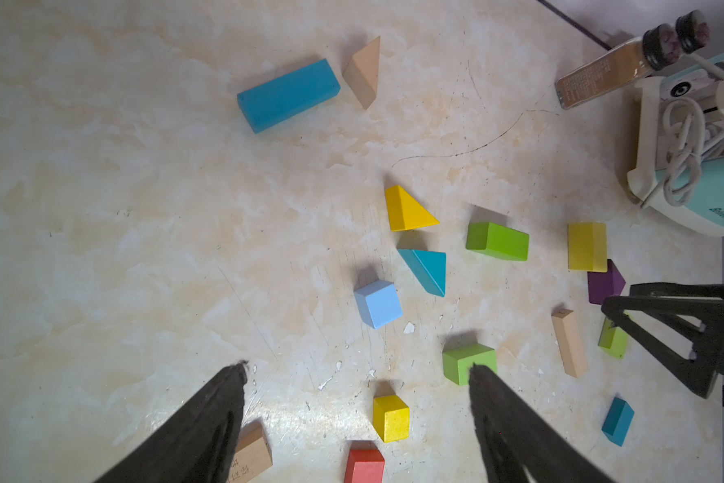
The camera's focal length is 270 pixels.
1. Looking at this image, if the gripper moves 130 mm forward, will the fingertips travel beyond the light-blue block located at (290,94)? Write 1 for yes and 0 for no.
0
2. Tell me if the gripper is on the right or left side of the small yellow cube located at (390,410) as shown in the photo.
left
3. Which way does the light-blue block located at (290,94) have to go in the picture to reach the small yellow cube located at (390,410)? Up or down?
down
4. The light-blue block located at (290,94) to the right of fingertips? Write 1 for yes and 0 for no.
0
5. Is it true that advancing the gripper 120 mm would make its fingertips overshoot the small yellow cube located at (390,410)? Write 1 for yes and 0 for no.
1
